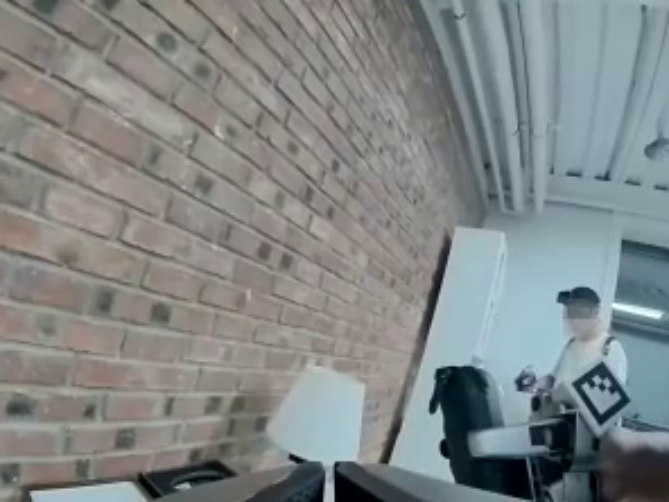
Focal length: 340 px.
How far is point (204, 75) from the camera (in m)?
0.528
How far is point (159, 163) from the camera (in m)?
0.506
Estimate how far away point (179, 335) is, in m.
0.605
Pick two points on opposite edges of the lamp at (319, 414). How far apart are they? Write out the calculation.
True size ≈ 18.5 cm
Endpoints: (278, 411), (361, 417)
Size in pixels = √((361 - 278)² + (417 - 411)²) = 83 px
